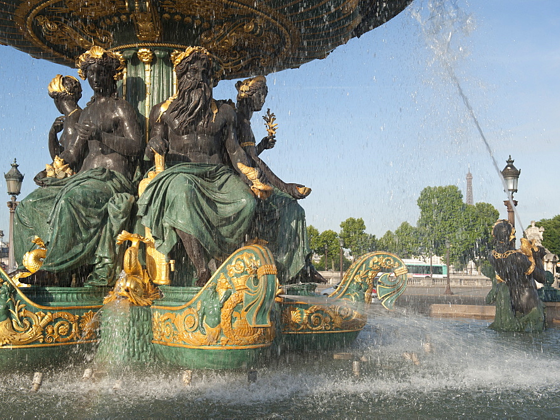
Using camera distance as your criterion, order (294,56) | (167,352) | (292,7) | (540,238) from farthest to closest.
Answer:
(540,238)
(294,56)
(292,7)
(167,352)

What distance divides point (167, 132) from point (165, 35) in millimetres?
1396

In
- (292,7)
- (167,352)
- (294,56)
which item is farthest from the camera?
(294,56)

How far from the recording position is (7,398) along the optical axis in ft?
14.6

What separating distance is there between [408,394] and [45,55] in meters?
6.59

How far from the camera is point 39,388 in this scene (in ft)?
15.3

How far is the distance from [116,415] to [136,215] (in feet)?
7.54

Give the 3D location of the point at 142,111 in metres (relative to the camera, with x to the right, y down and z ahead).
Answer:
(-1.61, -1.15, 6.89)

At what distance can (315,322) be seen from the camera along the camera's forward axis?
636 centimetres

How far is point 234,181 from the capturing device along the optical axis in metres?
5.85

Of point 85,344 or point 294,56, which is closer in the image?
point 85,344

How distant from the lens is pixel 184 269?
19.2ft

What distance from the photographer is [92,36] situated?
7.27 metres

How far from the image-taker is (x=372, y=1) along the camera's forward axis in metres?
7.24

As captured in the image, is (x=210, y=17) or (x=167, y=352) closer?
(x=167, y=352)

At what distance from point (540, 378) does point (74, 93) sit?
19.4ft

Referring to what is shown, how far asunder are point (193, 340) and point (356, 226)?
47.4 metres

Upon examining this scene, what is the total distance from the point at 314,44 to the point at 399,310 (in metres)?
3.97

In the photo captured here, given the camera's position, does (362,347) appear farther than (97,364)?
Yes

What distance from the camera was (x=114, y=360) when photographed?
5.39m

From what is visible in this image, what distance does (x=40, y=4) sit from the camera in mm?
6578

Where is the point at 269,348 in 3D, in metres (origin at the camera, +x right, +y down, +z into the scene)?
(-0.10, 1.26, 5.30)

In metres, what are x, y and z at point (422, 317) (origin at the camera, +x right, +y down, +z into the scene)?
(2.85, 2.13, 11.59)
